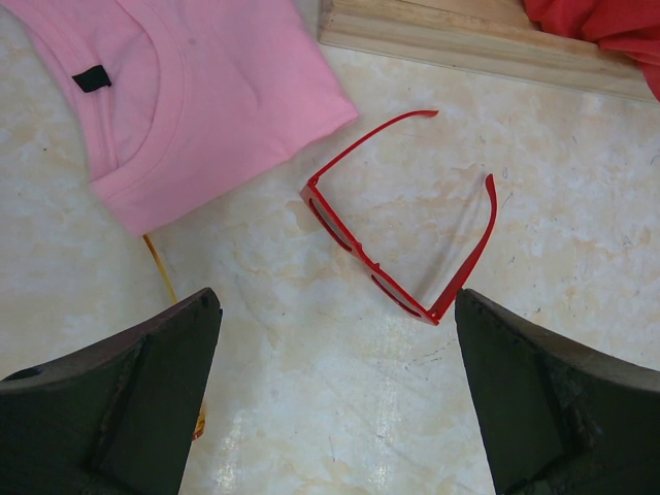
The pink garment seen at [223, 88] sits 0.213 m from the gripper's fingertips.
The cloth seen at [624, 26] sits 0.347 m from the gripper's fingertips.
